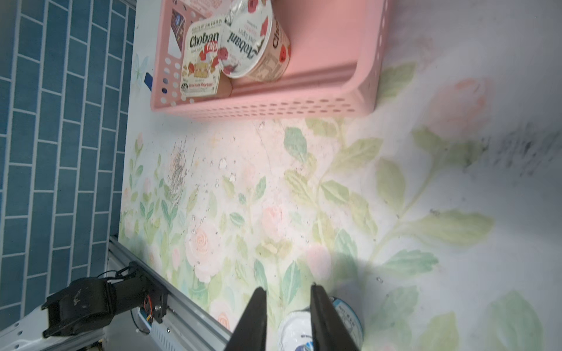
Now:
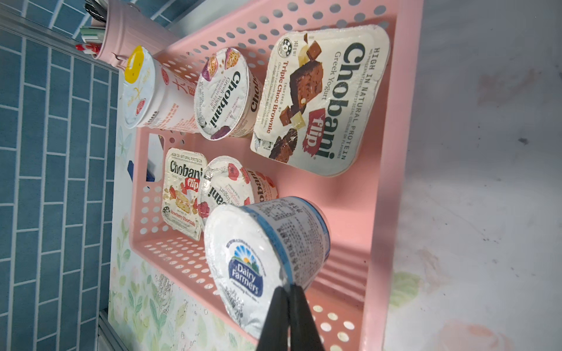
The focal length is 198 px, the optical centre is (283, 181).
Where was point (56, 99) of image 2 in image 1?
[77, 22]
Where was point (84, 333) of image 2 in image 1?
[95, 253]
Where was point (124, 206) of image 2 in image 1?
[138, 127]
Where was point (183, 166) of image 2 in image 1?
[203, 35]
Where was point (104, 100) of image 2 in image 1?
[121, 33]
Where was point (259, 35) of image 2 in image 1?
out of view
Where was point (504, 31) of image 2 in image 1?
out of view
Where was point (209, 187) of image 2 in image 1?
[229, 32]
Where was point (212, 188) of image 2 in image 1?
[232, 33]
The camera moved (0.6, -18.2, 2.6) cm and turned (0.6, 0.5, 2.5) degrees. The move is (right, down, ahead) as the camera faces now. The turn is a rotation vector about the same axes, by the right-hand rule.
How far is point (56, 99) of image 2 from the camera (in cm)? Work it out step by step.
In image 1: (77, 22)
Lens distortion: small, but non-square pixels can throw off triangulation
Depth by eye ~ 53.5 cm
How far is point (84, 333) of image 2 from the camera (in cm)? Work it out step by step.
In image 1: (95, 253)
Lens distortion: small, but non-square pixels can throw off triangulation
Depth by eye ~ 59.9 cm
